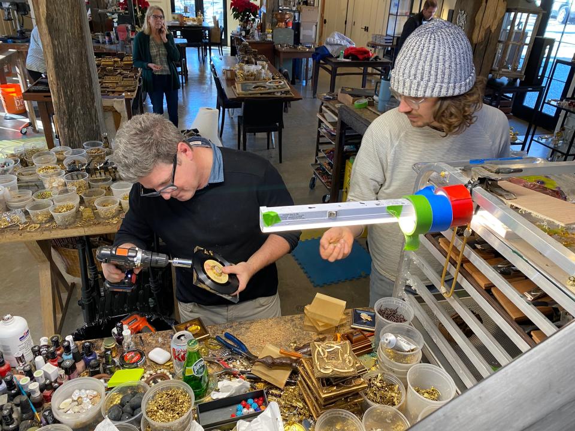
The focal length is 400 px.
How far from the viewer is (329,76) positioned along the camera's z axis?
12367 millimetres

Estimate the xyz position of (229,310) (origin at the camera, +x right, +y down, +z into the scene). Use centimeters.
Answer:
(-32, 54, 226)

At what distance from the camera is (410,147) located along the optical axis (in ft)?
6.28

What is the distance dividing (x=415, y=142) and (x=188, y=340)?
1.33 m

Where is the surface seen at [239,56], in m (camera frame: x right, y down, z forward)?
(-1.00, -3.30, 8.35)

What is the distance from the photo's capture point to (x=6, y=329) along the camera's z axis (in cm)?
167

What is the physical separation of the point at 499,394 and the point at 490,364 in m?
1.11

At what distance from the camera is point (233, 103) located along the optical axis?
6.62 metres

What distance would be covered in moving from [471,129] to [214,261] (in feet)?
4.50

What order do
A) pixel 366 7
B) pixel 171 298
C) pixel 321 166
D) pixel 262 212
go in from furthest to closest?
pixel 366 7
pixel 321 166
pixel 171 298
pixel 262 212

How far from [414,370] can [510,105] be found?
5743mm

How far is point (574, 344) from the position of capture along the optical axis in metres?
0.42

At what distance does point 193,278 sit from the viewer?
2.09 metres

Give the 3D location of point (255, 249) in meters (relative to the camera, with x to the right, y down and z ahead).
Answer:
(-0.17, 0.18, 2.14)

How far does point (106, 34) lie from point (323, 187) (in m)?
6.89

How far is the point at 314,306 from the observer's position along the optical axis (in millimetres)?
1793

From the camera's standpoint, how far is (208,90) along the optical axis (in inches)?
401

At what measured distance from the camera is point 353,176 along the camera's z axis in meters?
2.07

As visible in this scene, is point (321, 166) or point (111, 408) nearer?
point (111, 408)

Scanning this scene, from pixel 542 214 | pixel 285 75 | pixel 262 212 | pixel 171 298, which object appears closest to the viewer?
pixel 262 212

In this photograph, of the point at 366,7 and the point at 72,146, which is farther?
the point at 366,7

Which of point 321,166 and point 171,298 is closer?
point 171,298

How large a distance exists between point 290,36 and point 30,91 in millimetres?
6719
